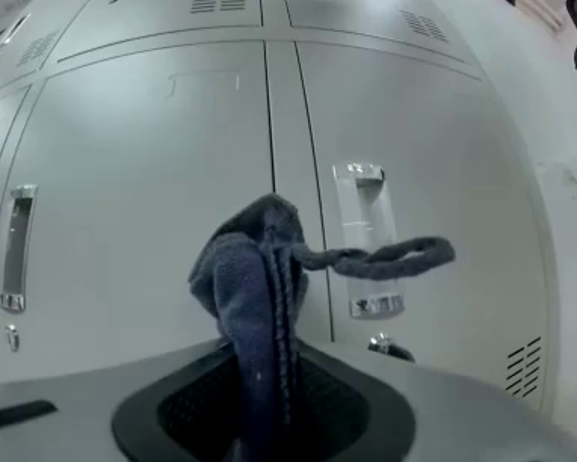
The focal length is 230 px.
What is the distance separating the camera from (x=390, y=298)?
0.147 m

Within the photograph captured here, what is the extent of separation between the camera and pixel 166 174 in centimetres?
14.4

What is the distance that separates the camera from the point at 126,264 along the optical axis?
0.128m

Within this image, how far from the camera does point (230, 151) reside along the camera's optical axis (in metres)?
0.154

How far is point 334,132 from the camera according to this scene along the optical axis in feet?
0.552

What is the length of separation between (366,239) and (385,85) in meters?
0.154

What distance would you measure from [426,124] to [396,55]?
0.098 meters

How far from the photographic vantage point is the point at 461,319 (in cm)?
15.1

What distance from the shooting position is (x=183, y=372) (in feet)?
0.226

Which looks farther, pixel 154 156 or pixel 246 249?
pixel 154 156

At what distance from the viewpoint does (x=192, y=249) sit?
0.137 metres

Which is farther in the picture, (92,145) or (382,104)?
(382,104)

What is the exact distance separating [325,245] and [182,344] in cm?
11.1

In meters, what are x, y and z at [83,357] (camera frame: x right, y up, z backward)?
(-0.138, -0.089, -0.110)

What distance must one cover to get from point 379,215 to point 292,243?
3.51 inches

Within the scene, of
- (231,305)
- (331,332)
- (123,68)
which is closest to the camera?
(231,305)

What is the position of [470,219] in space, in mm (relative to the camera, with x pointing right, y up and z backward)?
(156, 9, -170)

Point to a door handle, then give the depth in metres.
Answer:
[360, 194], 0.159 metres

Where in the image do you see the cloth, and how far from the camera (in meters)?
(256,298), 0.088 meters
